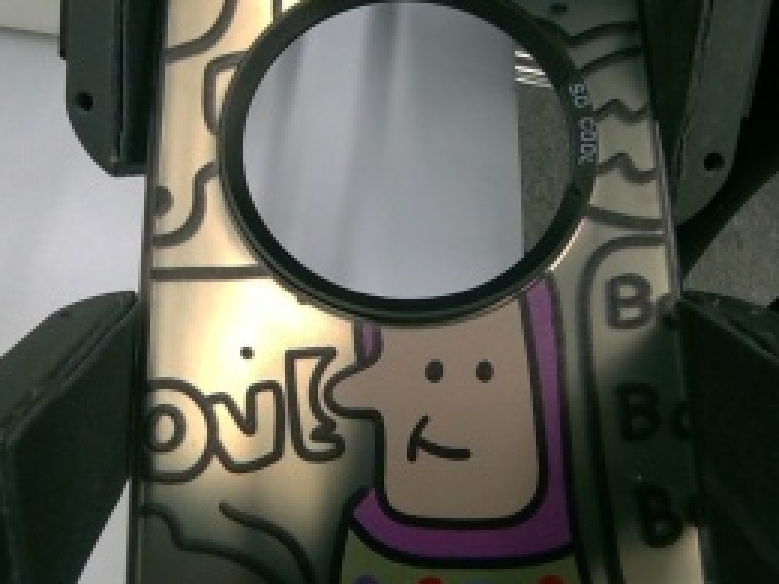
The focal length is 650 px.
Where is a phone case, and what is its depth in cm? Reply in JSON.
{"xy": [355, 519], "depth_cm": 8.1}
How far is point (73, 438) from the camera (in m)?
0.069
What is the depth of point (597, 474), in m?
0.081
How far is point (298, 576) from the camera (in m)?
0.079
